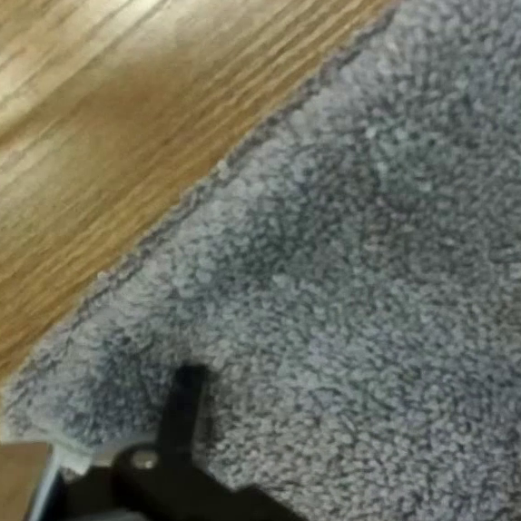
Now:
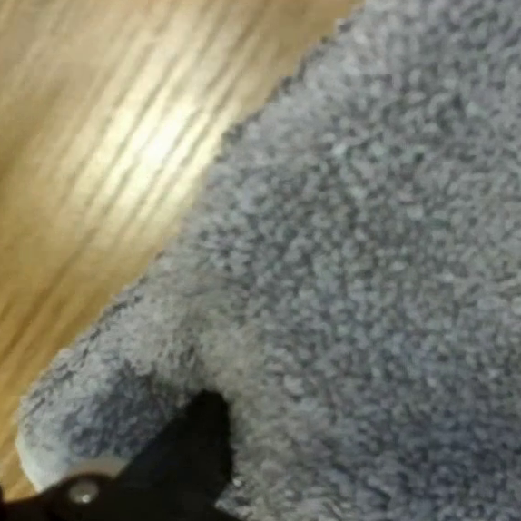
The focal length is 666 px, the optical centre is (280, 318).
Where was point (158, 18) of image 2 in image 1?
out of view
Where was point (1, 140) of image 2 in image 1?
out of view
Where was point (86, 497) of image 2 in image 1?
on the gripper
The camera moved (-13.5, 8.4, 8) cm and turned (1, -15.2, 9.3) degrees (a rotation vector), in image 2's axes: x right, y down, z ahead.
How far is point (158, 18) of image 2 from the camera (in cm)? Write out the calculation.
Same point in image 1: out of view, so can't triangulate
Depth ~ 14.4 cm
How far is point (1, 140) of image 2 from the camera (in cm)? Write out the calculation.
Same point in image 1: out of view, so can't triangulate
Depth ~ 16.1 cm
